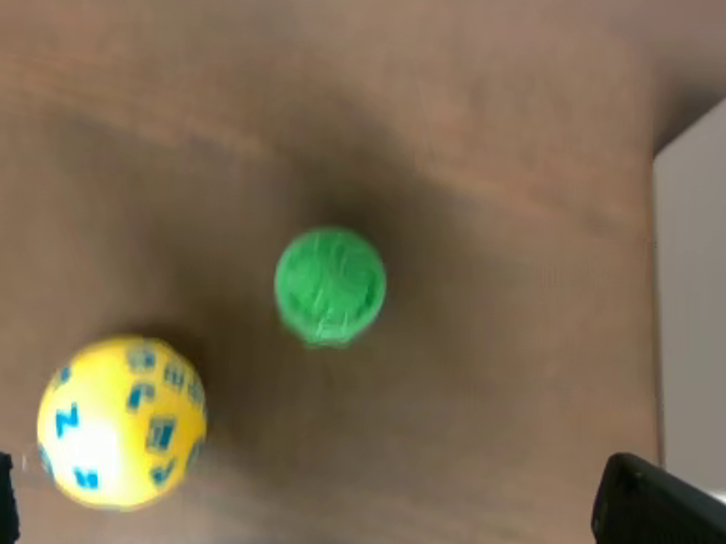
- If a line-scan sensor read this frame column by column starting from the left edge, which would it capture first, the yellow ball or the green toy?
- the yellow ball
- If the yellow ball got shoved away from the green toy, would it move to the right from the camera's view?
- no
